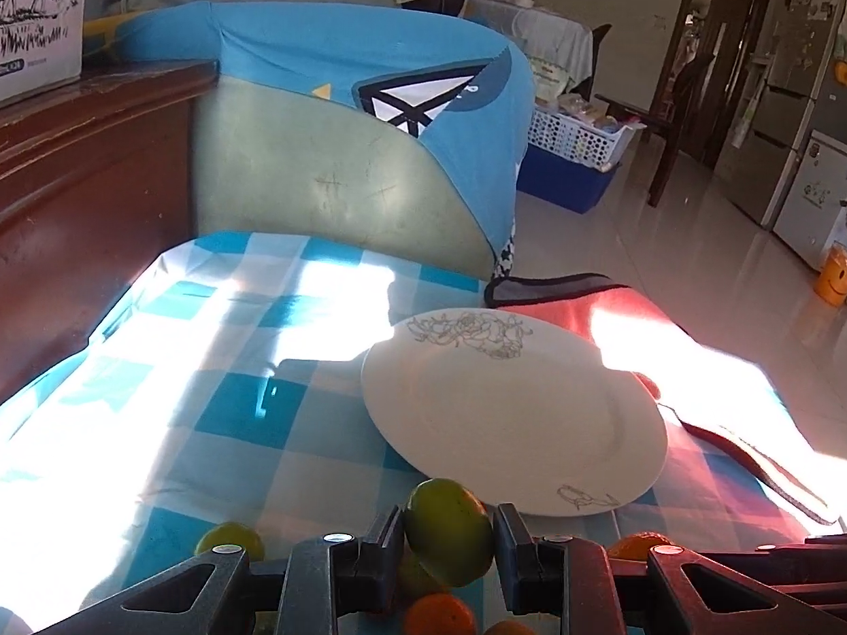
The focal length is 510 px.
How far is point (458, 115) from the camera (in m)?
0.389
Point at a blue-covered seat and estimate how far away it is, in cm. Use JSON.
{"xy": [350, 128], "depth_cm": 40.1}
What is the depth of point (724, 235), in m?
2.175
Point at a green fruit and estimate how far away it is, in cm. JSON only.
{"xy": [447, 529], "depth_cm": 14.0}
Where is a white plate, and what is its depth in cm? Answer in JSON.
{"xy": [512, 400], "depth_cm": 33.9}
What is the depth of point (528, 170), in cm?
175.5
